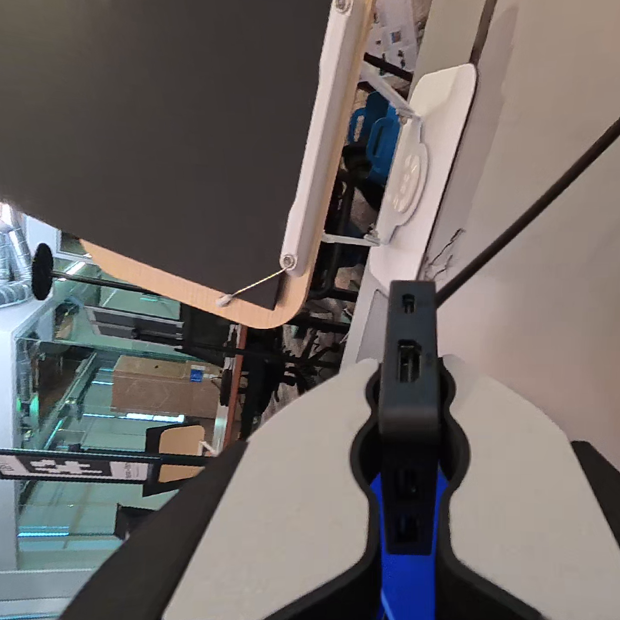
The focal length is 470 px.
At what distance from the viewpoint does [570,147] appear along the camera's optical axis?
29.6cm

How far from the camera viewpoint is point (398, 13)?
86.72 inches

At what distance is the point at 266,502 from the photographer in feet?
0.260

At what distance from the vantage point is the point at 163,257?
502 millimetres

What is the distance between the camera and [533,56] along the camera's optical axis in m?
0.362

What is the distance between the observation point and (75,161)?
534 mm

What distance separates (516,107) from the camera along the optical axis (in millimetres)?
370

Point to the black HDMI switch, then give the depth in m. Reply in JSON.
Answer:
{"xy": [408, 360], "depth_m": 0.113}

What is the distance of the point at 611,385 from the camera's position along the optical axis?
21.6 centimetres

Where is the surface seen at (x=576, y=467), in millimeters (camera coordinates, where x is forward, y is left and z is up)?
(75, -49, -29)

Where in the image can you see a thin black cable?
(611, 133)

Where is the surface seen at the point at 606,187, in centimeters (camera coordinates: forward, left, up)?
(25.6, -17.0, 6.9)
